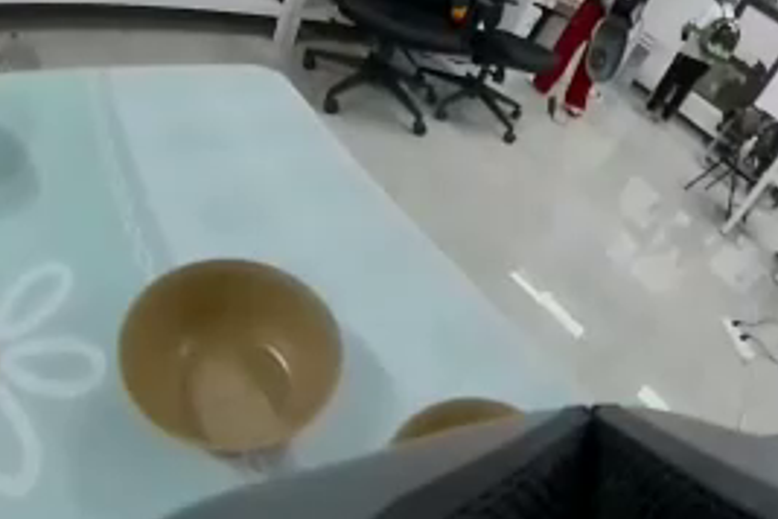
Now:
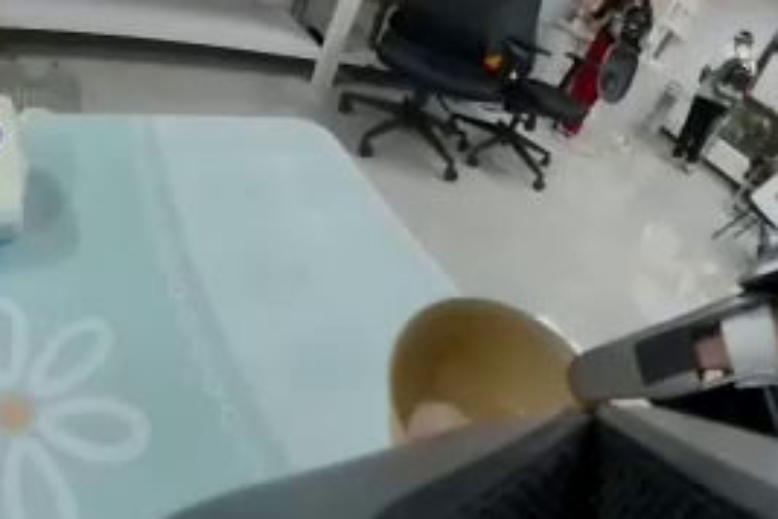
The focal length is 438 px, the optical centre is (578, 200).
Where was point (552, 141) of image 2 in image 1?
[522, 93]
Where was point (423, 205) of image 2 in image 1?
[391, 159]
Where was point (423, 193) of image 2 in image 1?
[391, 147]
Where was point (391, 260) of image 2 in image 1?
[349, 197]
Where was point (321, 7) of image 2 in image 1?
out of view
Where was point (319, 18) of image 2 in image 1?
out of view
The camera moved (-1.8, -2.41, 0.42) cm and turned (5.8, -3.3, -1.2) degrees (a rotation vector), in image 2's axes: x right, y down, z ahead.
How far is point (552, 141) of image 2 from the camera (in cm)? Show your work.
In image 1: (522, 93)
Lens distortion: small
Without the rotation = (522, 93) rotated by (-5.8, 3.3, 1.2) degrees = (550, 139)
Parallax in x = 550 - 552 = -2 px, too small to triangulate
Depth ≈ 309.5 cm
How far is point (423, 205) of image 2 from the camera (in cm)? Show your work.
In image 1: (391, 159)
Lens distortion: too large to triangulate
Depth ≈ 165.5 cm
